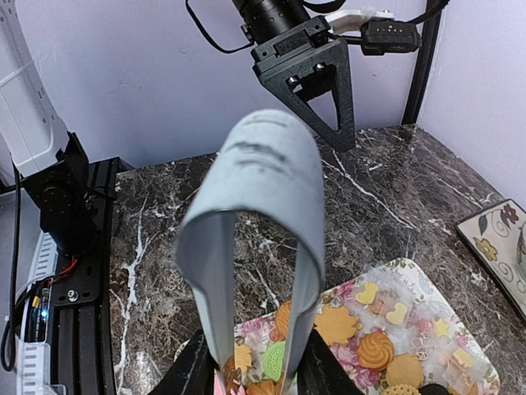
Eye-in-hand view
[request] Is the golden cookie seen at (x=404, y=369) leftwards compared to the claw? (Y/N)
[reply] N
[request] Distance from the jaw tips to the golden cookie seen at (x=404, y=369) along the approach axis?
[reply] 5.5 cm more.
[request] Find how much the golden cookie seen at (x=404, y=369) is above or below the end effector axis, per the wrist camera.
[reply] Estimate: 14.8 cm down.
